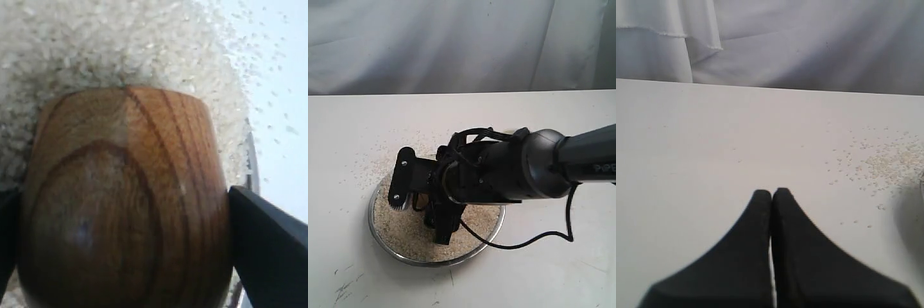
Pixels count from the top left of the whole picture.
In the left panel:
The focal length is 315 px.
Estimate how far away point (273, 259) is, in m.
0.086
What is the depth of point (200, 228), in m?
0.085
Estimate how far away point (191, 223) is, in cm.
8.4
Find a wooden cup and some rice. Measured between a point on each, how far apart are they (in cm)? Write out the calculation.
Wooden cup: pixel (126, 200), depth: about 8.0 cm
Rice: pixel (11, 77), depth: about 10.8 cm
Difference across the image: about 5.3 cm
Depth difference = 10.8 - 8.0 = 2.8 cm
Straight-line distance = sqrt(difference across the image^2 + depth difference^2) = sqrt(5.3^2 + 2.8^2) = 6.0 cm
